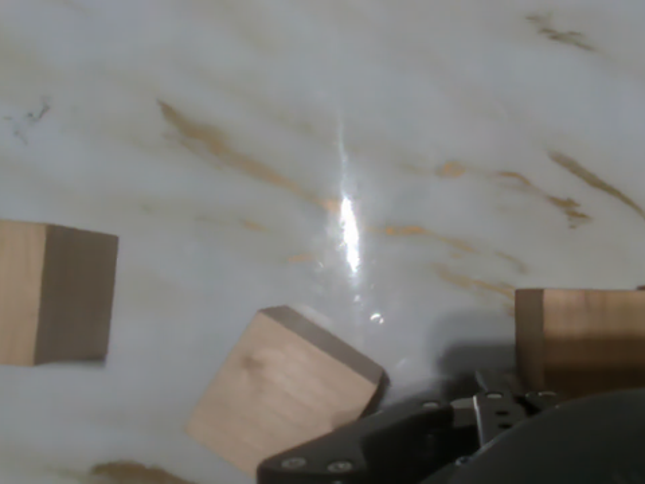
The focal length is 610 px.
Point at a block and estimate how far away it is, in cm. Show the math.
Location: (34, 268)
Edges: (25, 364), (37, 223)
Apparent size = √((37 - 25)² + (364 - 223)²) = 142 px
Real size ≈ 4.9 cm
Distance = focal length × real size / apparent size = 610 × 4.9 / 142 = 21.0 cm
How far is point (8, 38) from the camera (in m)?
0.270
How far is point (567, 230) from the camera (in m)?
0.262
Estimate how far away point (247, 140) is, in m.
0.266
